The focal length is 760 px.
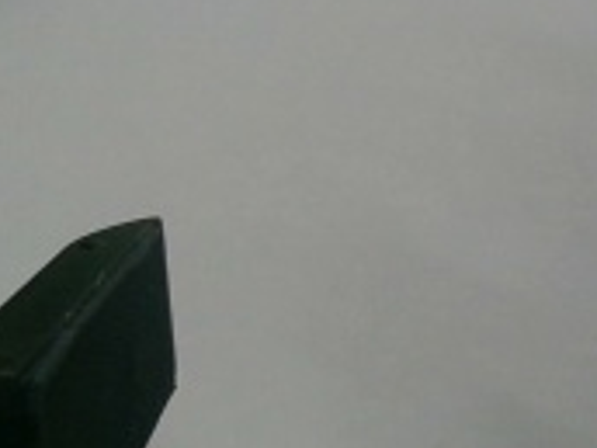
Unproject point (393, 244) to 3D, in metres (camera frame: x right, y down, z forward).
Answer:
(0.025, 0.005, 0.191)

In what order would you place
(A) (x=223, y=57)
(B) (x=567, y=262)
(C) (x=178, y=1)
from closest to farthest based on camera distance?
(B) (x=567, y=262) → (A) (x=223, y=57) → (C) (x=178, y=1)

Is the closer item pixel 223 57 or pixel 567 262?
pixel 567 262

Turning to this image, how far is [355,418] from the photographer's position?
0.563 feet

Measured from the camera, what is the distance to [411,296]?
182 mm

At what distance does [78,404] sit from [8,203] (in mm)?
189

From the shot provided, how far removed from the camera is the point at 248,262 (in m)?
0.20

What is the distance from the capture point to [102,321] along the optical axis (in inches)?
3.19

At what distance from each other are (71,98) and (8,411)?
0.701 ft

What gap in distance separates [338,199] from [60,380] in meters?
0.14

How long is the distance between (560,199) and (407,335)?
1.99 inches

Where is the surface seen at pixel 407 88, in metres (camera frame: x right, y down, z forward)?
(0.032, -0.039, 0.217)

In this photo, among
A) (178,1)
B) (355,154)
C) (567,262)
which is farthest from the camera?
(178,1)

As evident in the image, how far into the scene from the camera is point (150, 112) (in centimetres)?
24.9

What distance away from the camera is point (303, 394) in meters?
0.18

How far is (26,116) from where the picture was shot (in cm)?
27.0

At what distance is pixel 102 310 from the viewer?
81 mm

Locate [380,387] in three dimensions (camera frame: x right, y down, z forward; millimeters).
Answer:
(19, 38, 173)

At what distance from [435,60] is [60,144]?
12.5 centimetres

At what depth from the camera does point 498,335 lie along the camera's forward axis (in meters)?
0.17

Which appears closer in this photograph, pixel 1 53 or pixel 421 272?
pixel 421 272

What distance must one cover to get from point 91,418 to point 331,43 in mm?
180
